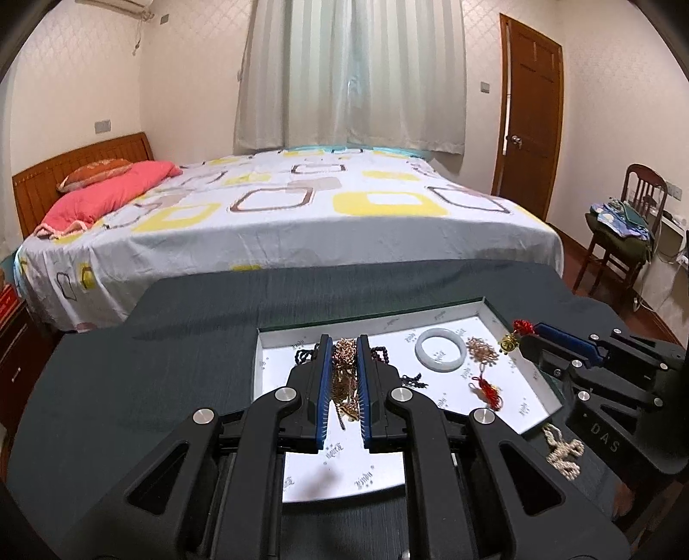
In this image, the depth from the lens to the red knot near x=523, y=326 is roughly 145 millimeters.
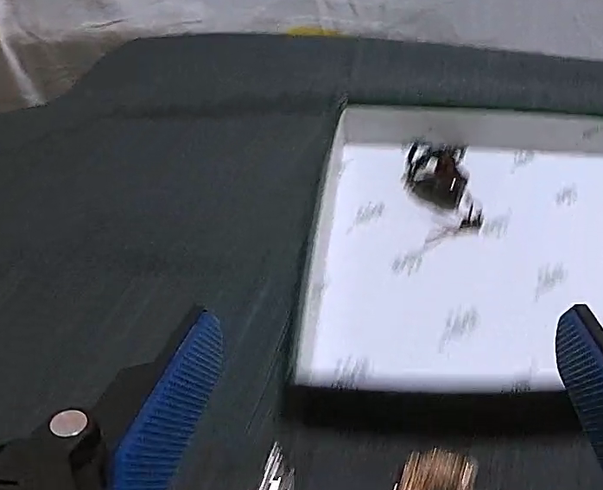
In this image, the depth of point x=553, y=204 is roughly 294 millimeters.
